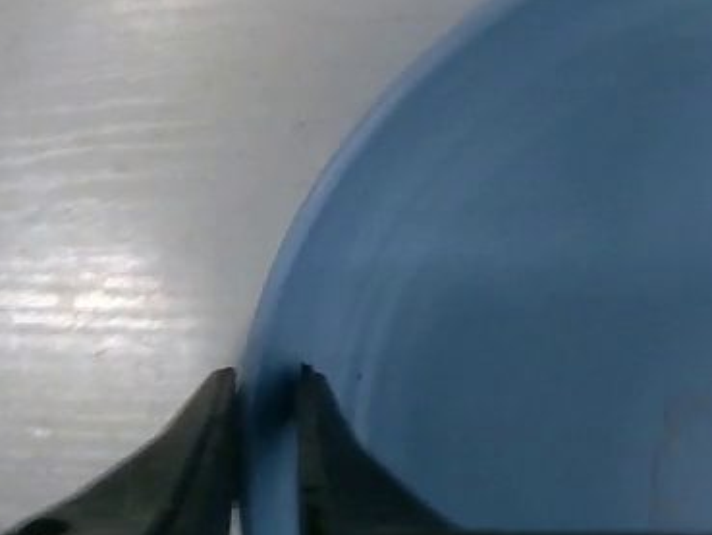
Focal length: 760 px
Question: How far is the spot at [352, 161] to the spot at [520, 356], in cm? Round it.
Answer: 5

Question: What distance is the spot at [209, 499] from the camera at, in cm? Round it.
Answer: 9

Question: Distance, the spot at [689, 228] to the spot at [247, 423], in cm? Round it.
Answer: 9

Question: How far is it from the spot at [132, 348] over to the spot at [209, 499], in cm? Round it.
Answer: 7

